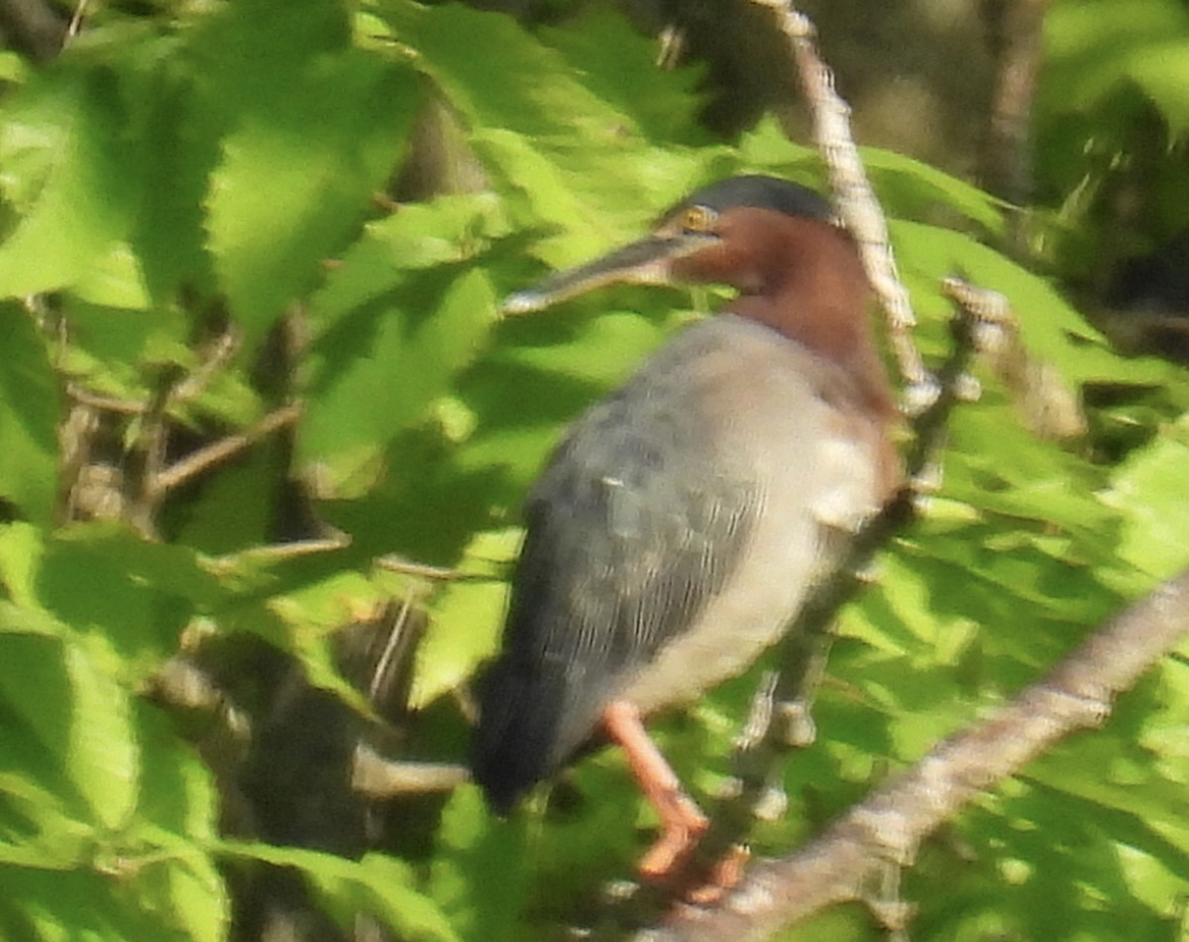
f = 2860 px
### Depth of the bird at (690, 494) from the viewer in cm? No need to be exact.
111

### nearer the camera? point (953, 57) or the serrated leaf at (302, 178)
serrated leaf at (302, 178)

### The branch at (836, 592) is how far from the camera in cm? No need to be exact.
83

### From where this photo was taken, how far away is point (333, 318) in cm? No need to be exact.
98

### How far back from the lens is point (308, 90) in cm? No need to be exact.
95

### What's the camera depth reading for point (932, 663) in cm? No need to be exact.
103

### What is the true 3D distance from the bird at (690, 494) to the branch at (836, 592) in cm? No need to be exact.
28

### If I drew a straight line from point (953, 57) to the serrated leaf at (302, 178), how long would it be in cm? No need to be exact.
54

